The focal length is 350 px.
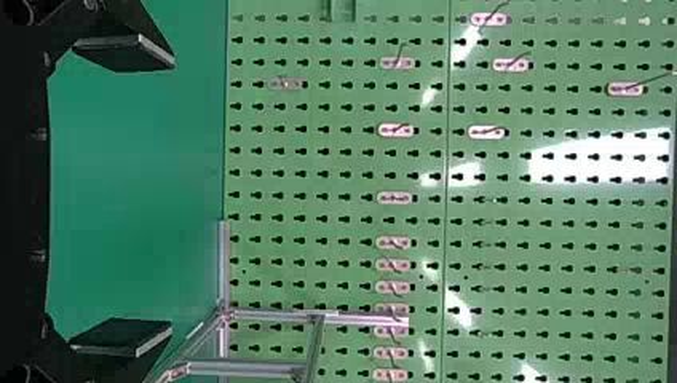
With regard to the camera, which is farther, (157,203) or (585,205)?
(585,205)

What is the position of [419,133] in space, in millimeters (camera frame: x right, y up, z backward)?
(181, 135, -761)

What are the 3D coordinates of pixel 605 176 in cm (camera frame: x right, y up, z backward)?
(59.2, 3.9, -75.2)

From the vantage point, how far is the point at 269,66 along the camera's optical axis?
768mm

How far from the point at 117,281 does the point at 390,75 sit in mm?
634

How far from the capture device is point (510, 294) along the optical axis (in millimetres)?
762

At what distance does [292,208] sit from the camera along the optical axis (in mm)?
771

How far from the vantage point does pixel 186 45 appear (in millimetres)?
587

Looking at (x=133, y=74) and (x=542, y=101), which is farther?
(x=542, y=101)

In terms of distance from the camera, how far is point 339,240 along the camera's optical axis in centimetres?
77.1

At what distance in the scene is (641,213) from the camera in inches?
29.60

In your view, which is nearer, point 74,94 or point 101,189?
point 74,94

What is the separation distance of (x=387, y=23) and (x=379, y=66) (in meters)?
0.097

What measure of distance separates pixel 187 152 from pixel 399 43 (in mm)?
502

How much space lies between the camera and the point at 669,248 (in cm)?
75.4

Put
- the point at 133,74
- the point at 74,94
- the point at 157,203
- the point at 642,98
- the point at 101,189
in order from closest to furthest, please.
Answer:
the point at 74,94
the point at 101,189
the point at 133,74
the point at 157,203
the point at 642,98

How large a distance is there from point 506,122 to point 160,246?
0.724 m

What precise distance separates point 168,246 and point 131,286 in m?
0.101

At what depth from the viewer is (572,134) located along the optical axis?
0.762 m

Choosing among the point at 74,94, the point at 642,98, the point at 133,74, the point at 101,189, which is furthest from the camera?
the point at 642,98

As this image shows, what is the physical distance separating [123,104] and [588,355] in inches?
39.78

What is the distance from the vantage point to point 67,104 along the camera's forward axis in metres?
0.348

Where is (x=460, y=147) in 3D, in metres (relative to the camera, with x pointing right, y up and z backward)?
(0.272, 0.103, -0.759)
